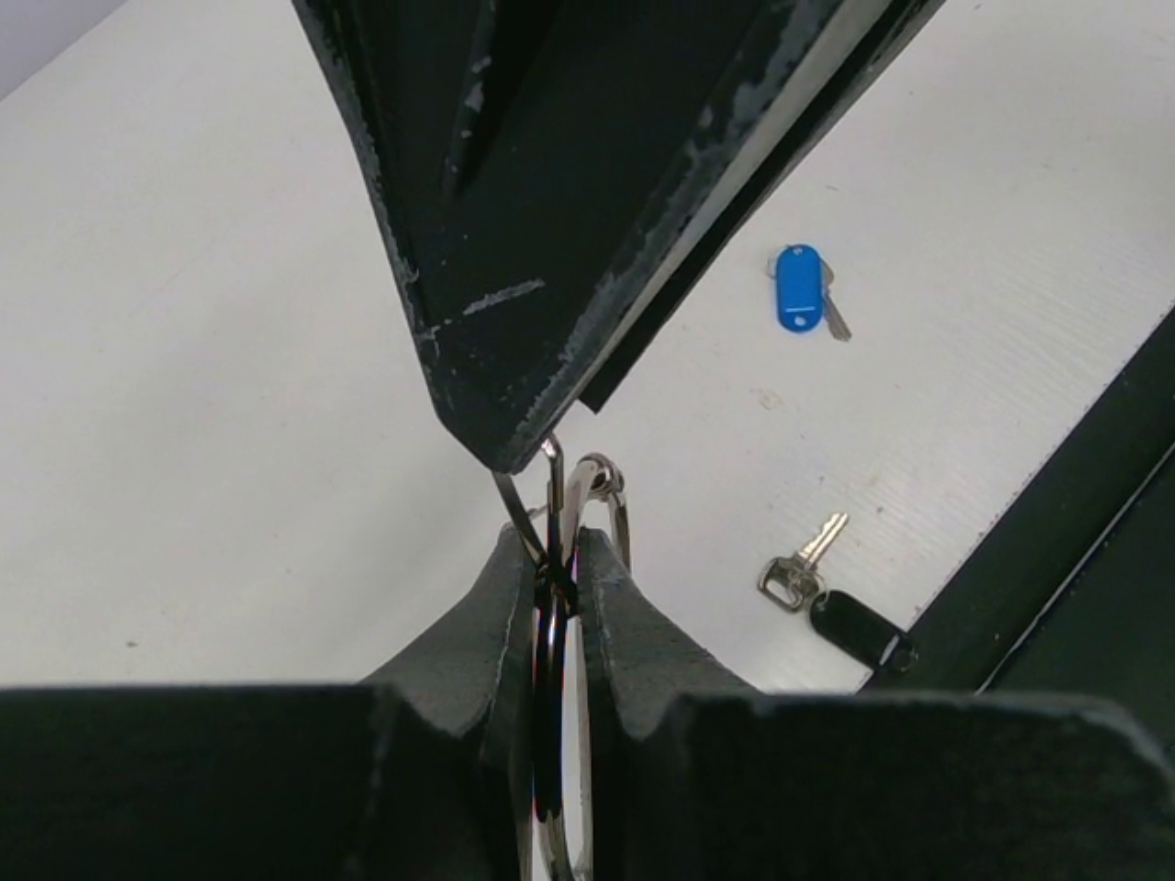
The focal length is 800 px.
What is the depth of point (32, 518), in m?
0.45
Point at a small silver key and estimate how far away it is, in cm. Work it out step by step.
Location: (790, 582)
Edges: (771, 600), (845, 526)
Apparent span = √((845 - 771)² + (600 - 526)²) = 105 px
Actual span ≈ 4.8 cm
Distance from the camera = focal length · actual span / apparent span = 800 · 4.8 / 105 = 36.6 cm
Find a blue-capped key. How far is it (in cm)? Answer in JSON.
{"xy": [806, 307], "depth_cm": 40.2}
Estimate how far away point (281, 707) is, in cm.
3.3
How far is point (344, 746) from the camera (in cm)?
3.2
